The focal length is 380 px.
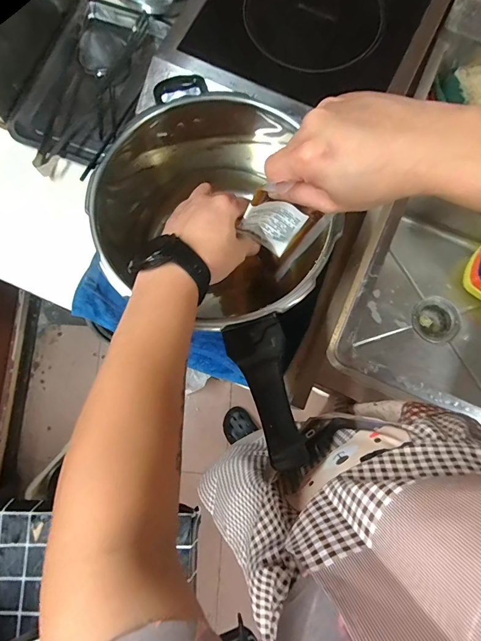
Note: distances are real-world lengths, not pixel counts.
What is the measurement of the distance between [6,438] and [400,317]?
126.9 cm

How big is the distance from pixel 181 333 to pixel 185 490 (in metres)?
1.003

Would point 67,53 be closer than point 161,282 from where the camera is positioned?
No

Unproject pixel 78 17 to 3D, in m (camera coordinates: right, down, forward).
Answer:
(-0.291, -0.542, 0.685)

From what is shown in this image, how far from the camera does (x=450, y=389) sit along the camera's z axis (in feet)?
2.836

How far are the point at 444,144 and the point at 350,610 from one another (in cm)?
27.6

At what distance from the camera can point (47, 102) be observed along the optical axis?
655mm

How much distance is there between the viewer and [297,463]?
1.198ft

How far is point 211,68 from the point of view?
54.9 centimetres

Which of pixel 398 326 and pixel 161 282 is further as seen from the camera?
pixel 398 326

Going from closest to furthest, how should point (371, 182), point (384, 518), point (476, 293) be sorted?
point (384, 518) < point (371, 182) < point (476, 293)

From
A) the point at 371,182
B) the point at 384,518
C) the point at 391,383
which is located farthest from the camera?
the point at 391,383

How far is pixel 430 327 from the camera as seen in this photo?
3.010 feet

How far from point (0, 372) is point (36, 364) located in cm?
14.5

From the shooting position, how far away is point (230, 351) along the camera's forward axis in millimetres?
403

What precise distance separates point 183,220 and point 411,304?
71.4 cm

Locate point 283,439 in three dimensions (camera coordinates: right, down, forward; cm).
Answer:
(4.3, 11.9, 37.4)

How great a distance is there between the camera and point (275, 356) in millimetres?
392

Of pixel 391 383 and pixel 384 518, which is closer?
pixel 384 518

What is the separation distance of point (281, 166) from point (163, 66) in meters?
0.409

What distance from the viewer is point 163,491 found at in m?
0.227

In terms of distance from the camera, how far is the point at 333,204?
28.7 centimetres

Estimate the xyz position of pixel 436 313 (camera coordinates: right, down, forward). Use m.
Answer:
(0.471, -0.017, 0.906)
